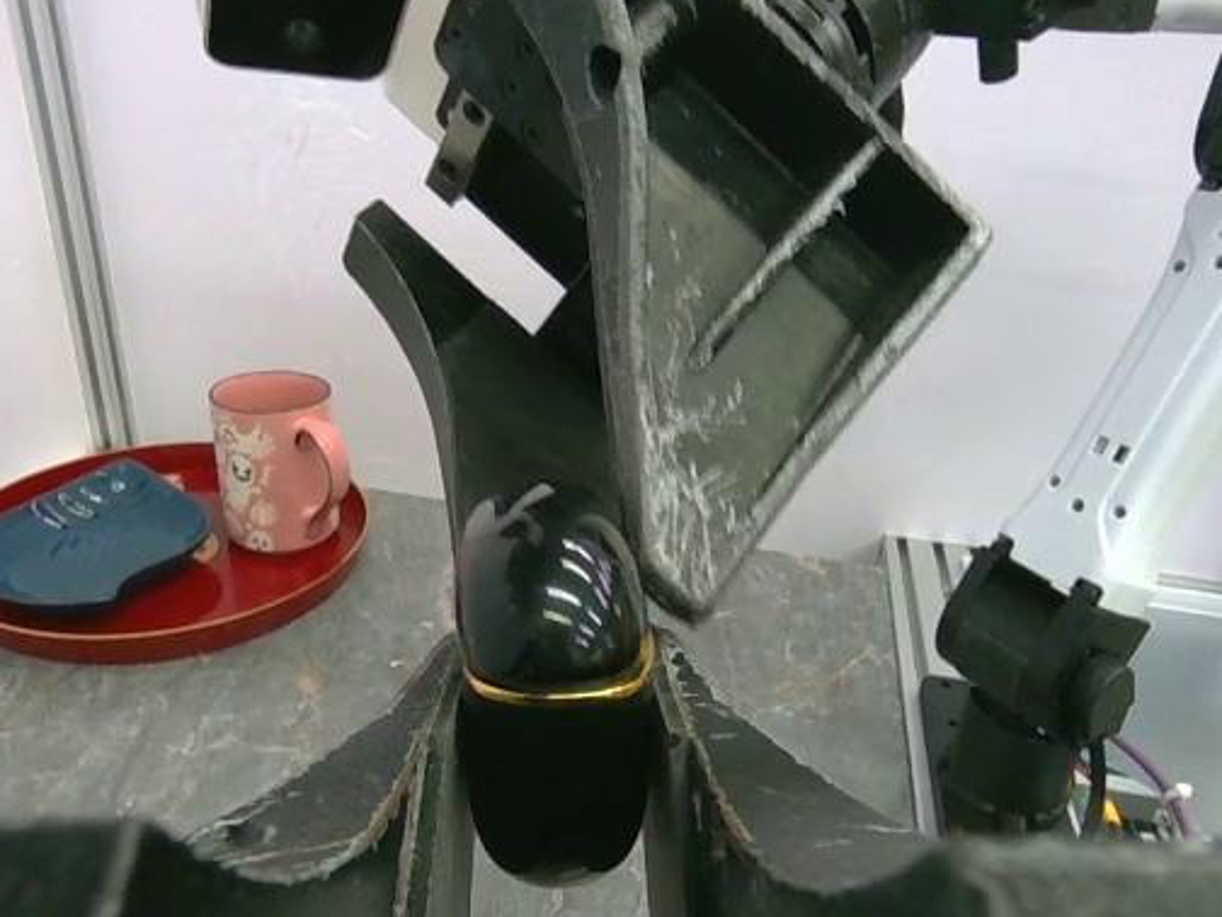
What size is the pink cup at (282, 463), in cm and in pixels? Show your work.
True size ≈ 13.4 cm
Opposite edges: (271, 373), (293, 549)
Size in pixels = √((293 - 271)² + (549 - 373)²) = 177 px
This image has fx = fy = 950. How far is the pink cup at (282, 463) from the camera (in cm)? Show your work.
Depth = focal length · true size / size in pixels = 950 · 13.4 / 177 = 71.9 cm
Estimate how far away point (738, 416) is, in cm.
14.2
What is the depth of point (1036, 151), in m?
0.654
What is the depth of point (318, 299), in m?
0.817
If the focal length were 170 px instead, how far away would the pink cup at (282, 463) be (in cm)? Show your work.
Depth = focal length · true size / size in pixels = 170 · 13.4 / 177 = 12.9 cm
